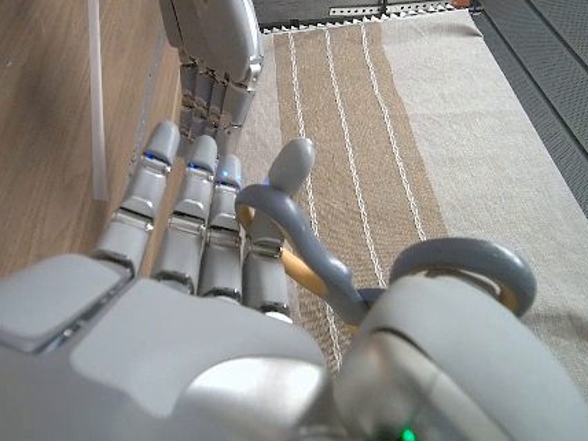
Question: Determine the distance from the tape located at (96, 78) to point (3, 221). No need to be exact.
Answer: 21 cm

Question: Work out how far the tape located at (96, 78) is from the camera's viewpoint. No need to be exact.
Answer: 35 cm

Question: How far is point (506, 102) located from point (526, 205)? No need to be exact.
Answer: 29 cm

Question: Depth estimate for point (3, 221), please. No need to be exact.
Answer: 22 cm

Question: Please report the distance between the lens and point (89, 0). No need to be exact.
Answer: 34 cm

